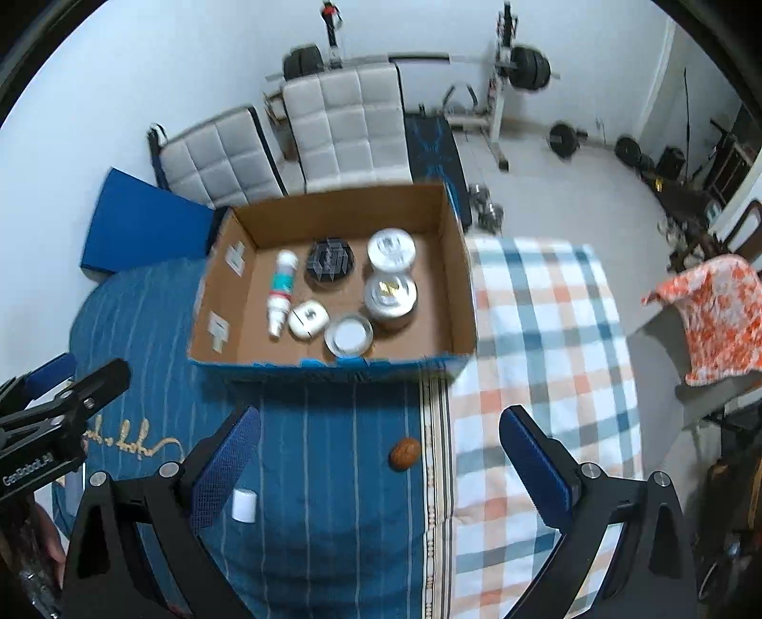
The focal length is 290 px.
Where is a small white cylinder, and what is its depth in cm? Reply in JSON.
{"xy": [244, 506], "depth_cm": 30.2}
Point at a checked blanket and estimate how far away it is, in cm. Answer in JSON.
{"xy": [538, 343], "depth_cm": 37.6}
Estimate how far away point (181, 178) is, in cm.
74.8
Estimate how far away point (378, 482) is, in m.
0.330
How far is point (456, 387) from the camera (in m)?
0.369
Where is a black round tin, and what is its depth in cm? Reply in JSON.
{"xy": [330, 262], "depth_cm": 42.9}
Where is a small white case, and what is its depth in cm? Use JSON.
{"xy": [308, 319], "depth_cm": 40.6}
